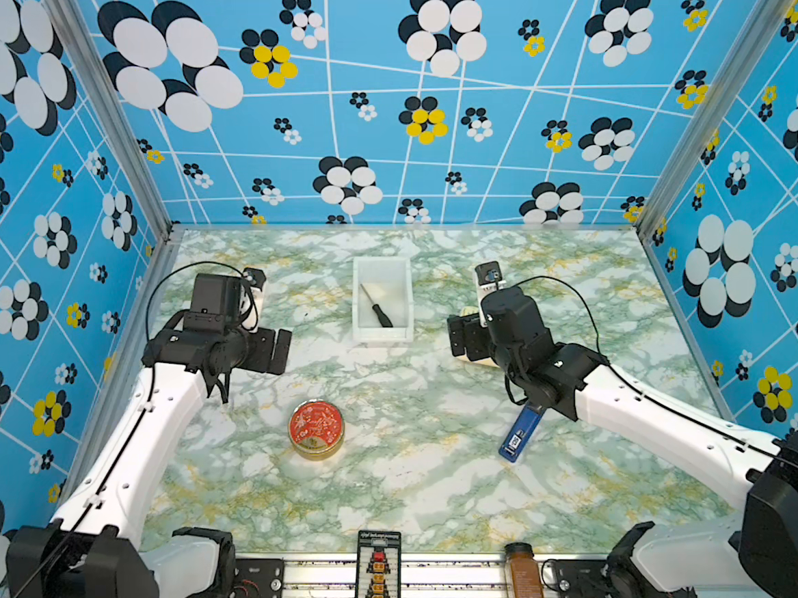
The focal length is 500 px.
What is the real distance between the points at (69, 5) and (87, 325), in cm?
56.3
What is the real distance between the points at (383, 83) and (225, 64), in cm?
30.4
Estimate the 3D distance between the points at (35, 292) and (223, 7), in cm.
57.5
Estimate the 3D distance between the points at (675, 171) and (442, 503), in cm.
85.3
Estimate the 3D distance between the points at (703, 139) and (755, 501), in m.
0.841
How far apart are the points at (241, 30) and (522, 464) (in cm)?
91.6
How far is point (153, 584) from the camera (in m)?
0.448
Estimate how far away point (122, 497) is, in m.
0.428
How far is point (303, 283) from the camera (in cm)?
111.8
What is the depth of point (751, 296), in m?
0.922
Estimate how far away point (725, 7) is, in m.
0.862
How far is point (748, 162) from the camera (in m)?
0.929
